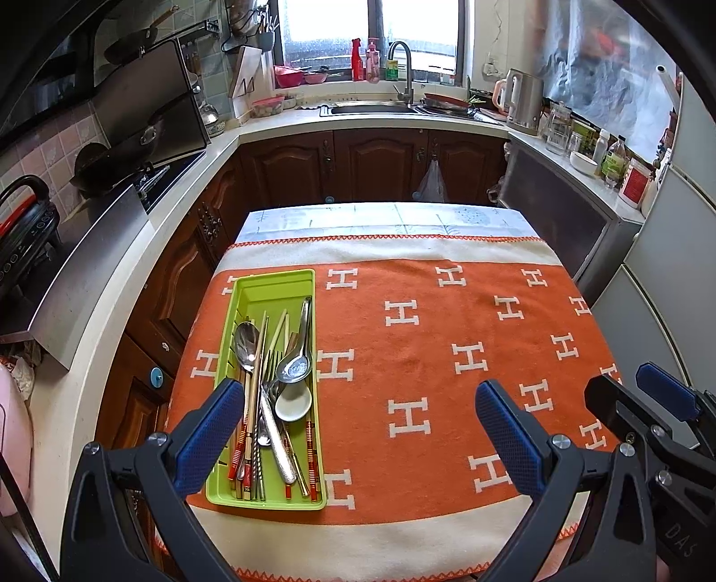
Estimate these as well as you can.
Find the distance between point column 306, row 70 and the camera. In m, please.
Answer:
1.072
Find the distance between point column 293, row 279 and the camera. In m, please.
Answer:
0.388
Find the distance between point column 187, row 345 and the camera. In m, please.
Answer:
0.371
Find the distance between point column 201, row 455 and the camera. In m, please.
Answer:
0.072
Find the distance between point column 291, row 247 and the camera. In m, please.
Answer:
0.489
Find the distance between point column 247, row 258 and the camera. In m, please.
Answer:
0.474
